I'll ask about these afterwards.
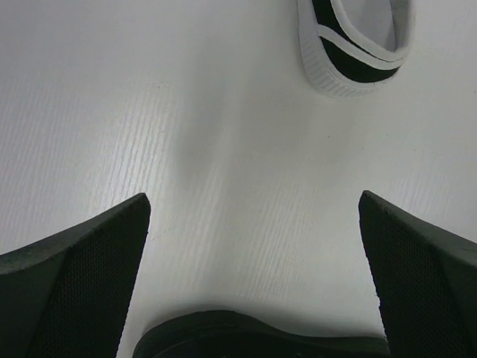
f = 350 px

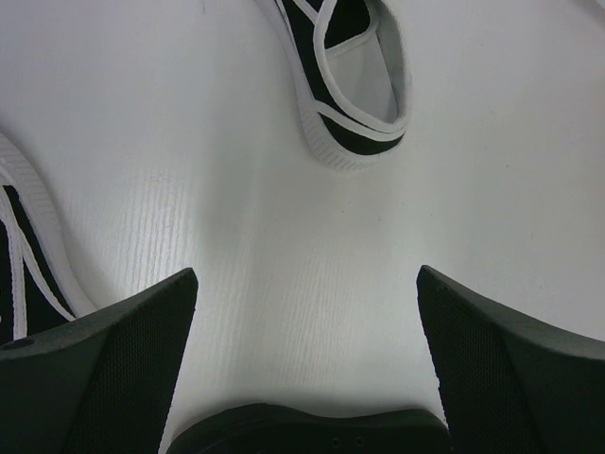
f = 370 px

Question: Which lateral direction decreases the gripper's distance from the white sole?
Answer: left

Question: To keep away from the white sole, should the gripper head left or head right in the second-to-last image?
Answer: left

